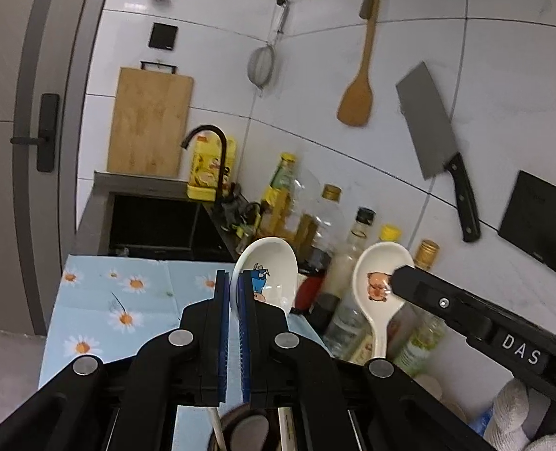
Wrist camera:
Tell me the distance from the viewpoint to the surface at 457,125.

About 15.2 inches.

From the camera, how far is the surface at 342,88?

Roughly 24.7 inches from the viewpoint.

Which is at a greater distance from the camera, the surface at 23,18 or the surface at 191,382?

Looks like the surface at 23,18.

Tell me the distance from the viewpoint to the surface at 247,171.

Approximately 42.3 inches.

